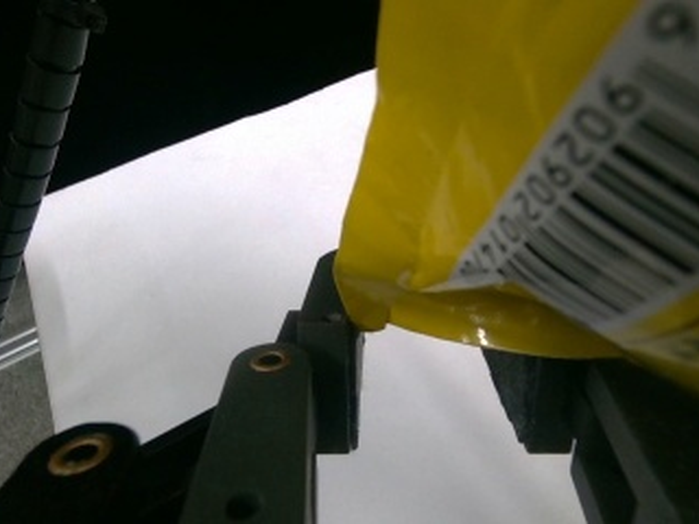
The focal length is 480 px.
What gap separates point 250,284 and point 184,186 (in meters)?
0.115

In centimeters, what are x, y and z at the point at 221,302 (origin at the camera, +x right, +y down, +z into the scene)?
(-7.0, 2.2, 27.0)

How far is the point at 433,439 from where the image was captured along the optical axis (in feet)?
0.655

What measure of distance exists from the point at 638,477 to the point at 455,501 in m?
0.145

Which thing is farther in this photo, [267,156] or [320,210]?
[267,156]

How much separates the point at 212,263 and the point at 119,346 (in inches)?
2.64

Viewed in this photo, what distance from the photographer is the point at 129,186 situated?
1.166 feet

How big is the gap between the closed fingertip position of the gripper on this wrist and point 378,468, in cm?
11.6

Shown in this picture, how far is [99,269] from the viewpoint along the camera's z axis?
303 mm

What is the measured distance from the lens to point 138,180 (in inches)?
14.15

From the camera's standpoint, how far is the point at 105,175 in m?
0.367

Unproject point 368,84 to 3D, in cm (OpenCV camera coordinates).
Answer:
(1.7, -15.1, 40.2)

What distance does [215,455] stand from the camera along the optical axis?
0.185 feet

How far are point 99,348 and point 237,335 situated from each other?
2.95 inches

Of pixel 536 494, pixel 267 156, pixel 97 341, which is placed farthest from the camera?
pixel 267 156

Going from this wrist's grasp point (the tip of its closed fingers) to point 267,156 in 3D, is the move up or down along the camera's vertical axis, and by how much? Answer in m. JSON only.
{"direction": "up", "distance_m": 0.085}

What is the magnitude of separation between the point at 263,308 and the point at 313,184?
4.09 inches

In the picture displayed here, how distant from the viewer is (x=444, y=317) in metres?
0.074

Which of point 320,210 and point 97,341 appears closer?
point 97,341

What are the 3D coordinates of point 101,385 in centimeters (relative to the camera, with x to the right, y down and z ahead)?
(-12.3, 6.2, 24.6)

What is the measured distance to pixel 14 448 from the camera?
1005 mm

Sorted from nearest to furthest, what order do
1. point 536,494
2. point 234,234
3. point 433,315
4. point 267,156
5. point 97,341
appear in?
1. point 433,315
2. point 536,494
3. point 97,341
4. point 234,234
5. point 267,156

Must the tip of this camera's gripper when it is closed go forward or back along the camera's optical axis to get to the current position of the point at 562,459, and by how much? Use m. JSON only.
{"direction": "forward", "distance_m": 0.073}

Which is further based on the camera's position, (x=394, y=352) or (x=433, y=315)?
(x=394, y=352)

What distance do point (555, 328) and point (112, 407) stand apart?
231mm

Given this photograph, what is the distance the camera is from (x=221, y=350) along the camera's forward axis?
0.249 metres

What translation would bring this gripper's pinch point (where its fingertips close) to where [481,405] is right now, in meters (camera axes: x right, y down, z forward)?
(0.041, 0.057, 0.095)
